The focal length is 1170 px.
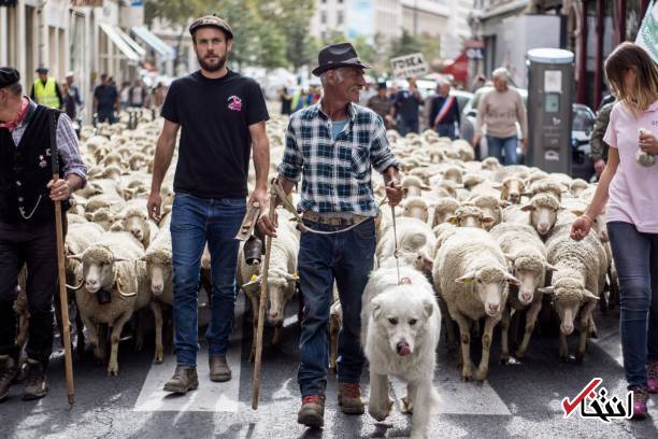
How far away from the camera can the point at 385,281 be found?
6.22 meters

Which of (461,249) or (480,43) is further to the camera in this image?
(480,43)

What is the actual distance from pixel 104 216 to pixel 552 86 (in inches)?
383

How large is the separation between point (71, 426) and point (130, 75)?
2273 inches

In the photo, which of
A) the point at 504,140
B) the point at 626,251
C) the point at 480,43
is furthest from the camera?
the point at 480,43

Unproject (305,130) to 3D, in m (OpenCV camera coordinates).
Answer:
(-0.12, -0.46, 6.11)

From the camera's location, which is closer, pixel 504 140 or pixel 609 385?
pixel 609 385

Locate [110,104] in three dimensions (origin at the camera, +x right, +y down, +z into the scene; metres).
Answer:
(-6.03, -3.16, 32.28)

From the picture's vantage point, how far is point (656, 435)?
19.7 feet

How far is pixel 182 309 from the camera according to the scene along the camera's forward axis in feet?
22.5

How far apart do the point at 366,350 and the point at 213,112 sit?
5.72ft

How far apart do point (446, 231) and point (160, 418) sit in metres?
3.53

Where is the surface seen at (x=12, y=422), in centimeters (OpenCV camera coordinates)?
(-168, 107, 620)

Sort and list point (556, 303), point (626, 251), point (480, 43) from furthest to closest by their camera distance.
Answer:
point (480, 43), point (556, 303), point (626, 251)

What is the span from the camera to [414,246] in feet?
28.7

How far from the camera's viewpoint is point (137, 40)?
62281 millimetres

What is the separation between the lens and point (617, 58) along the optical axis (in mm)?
6184

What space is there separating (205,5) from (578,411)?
5574 cm

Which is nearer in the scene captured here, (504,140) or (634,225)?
(634,225)

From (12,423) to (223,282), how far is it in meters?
1.54

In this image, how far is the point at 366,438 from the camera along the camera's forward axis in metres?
5.95

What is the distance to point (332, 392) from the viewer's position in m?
6.96

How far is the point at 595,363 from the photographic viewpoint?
7.93 metres
